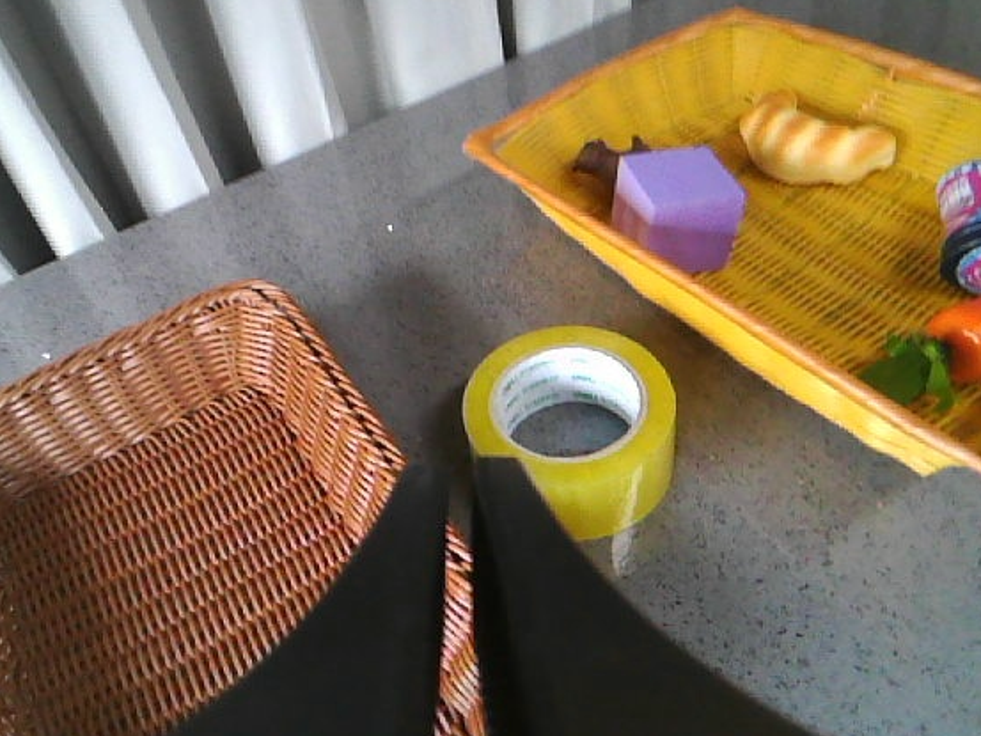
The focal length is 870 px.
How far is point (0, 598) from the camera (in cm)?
45.6
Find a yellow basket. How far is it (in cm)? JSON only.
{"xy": [831, 272], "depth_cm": 53.6}
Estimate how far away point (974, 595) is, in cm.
38.7
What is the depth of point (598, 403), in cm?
49.3
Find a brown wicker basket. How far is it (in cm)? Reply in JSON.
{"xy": [133, 513], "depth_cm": 48.4}
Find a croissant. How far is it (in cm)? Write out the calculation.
Location: (795, 148)
Edge pixels: (742, 118), (871, 170)
Size in pixels = sqrt((871 - 742)^2 + (170 - 118)^2) = 139 px
Actual size ≈ 9.8 cm
Depth = focal length * actual size / size in pixels = 870 * 9.8 / 139 = 61.3 cm
